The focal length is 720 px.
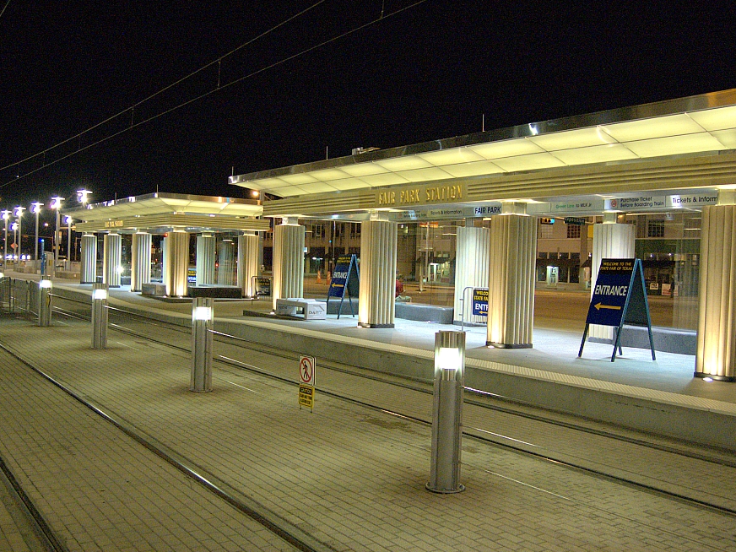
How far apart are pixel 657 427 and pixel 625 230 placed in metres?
7.93

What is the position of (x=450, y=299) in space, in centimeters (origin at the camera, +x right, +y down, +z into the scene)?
(256, 72, 2253)

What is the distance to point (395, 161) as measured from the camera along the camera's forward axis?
17290mm

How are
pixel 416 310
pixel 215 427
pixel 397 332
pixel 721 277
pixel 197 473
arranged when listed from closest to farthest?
pixel 197 473 < pixel 215 427 < pixel 721 277 < pixel 397 332 < pixel 416 310

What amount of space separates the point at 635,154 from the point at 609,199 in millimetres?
2491

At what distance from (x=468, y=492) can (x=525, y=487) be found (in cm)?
60

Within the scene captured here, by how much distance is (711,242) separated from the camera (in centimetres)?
1214

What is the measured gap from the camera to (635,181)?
12.9 metres

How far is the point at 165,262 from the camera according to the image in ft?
109

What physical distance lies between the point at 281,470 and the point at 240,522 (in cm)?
151

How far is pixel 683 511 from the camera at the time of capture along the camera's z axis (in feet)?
20.9

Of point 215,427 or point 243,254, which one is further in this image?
point 243,254

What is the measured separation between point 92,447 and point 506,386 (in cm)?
646

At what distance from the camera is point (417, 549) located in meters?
5.25

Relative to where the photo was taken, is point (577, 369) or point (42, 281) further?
point (42, 281)

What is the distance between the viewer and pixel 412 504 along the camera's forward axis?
6.28m

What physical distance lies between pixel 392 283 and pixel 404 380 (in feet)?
22.3

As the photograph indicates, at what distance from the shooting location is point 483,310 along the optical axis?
65.5ft

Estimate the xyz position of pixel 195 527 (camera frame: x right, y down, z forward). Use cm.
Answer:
(-133, 194, 559)

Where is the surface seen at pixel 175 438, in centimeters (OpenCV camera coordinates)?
(-225, 189, 844)

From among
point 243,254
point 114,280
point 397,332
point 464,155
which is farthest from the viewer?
point 114,280

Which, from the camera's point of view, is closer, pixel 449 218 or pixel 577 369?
pixel 577 369

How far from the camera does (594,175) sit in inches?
534
